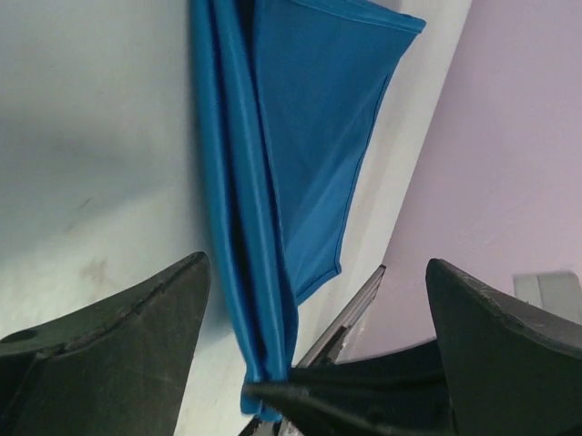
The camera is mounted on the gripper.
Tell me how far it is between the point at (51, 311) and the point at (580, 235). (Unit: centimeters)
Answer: That's roughly 72.7 cm.
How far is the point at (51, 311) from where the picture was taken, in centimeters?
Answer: Somewhere near 14.2 cm.
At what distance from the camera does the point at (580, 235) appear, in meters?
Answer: Around 0.605 m.
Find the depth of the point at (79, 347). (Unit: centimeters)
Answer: About 7.3 cm from the camera.
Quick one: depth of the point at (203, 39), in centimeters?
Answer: Somewhere near 14.9 cm.
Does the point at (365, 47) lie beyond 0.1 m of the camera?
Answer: Yes.
